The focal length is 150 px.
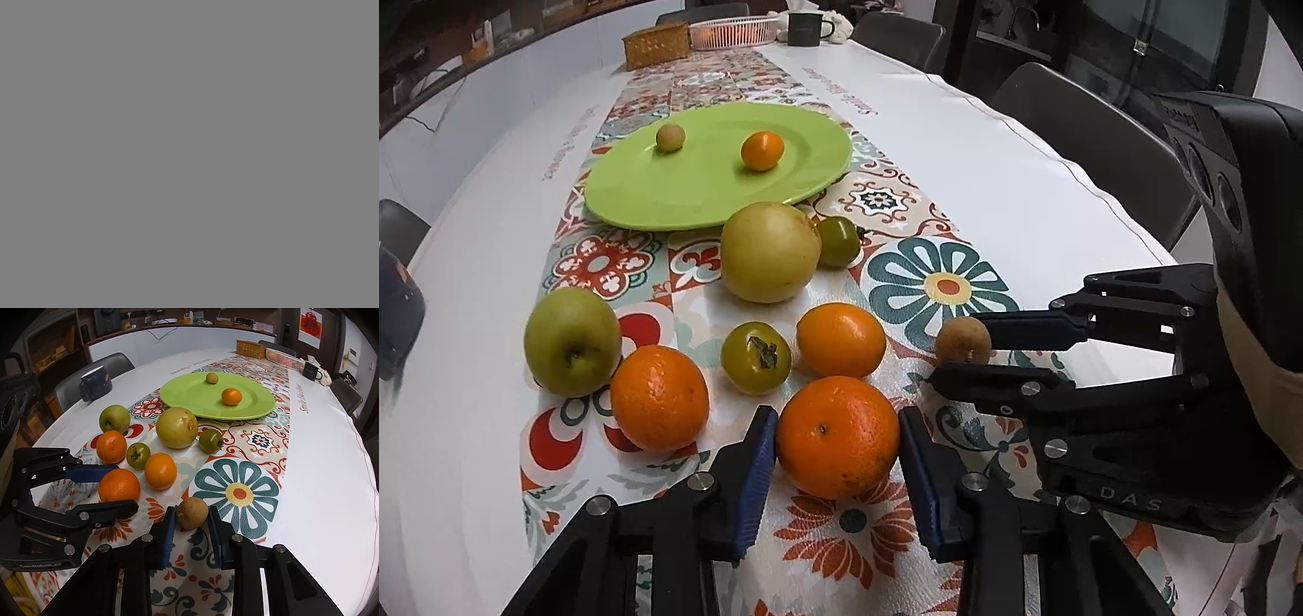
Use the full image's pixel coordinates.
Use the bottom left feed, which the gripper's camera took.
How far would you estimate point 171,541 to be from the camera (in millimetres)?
87

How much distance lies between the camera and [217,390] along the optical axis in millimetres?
264

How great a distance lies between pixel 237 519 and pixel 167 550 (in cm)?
7.5

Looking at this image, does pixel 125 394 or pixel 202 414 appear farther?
pixel 125 394

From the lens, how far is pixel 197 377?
29.1 cm

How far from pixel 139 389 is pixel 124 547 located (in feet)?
1.186

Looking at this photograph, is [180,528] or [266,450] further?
[266,450]

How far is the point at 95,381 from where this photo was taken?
0.273 m

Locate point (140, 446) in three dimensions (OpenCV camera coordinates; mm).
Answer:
(-55, -27, 148)

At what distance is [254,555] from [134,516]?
11.3 centimetres

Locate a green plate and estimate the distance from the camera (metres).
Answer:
[189, 395], 0.251 metres

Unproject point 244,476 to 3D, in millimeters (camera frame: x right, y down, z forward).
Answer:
(57, 6, 151)

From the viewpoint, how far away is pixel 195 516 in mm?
103

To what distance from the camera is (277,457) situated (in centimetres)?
16.6

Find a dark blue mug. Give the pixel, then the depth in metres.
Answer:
(96, 383), 0.280 metres

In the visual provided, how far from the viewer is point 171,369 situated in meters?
0.402

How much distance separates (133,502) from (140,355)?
4.178 feet

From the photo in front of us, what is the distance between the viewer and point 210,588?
0.091 metres

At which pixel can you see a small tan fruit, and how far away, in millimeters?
(211, 378), 267 millimeters

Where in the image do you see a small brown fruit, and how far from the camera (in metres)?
(192, 513), 0.103 metres

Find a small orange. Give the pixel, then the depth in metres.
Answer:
(231, 396), 0.206 metres

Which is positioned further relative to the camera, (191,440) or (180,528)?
(191,440)
